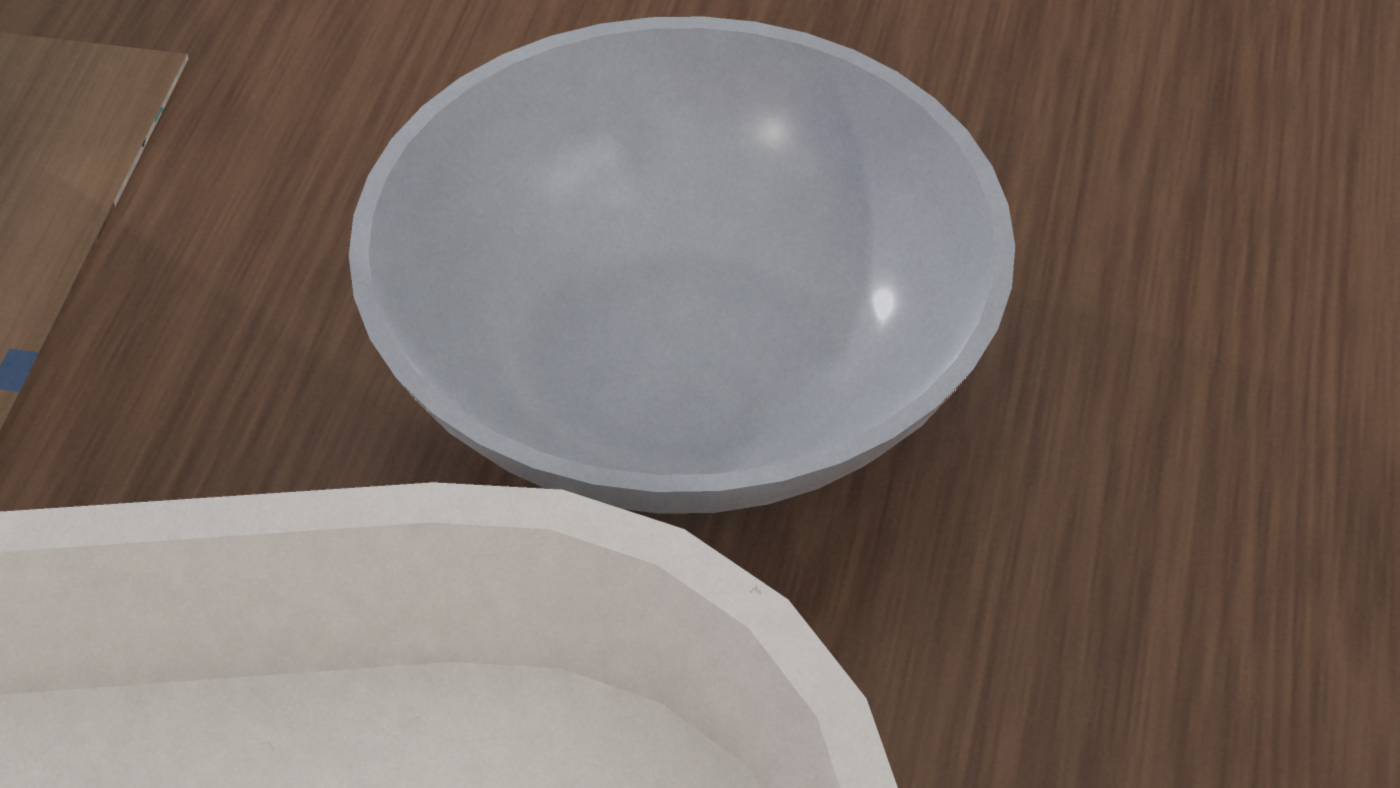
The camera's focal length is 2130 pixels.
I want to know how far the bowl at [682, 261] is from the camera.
0.359m
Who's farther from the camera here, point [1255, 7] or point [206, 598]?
point [1255, 7]
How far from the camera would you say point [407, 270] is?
0.335m
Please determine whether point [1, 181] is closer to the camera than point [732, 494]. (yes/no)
no
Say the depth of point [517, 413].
0.334m
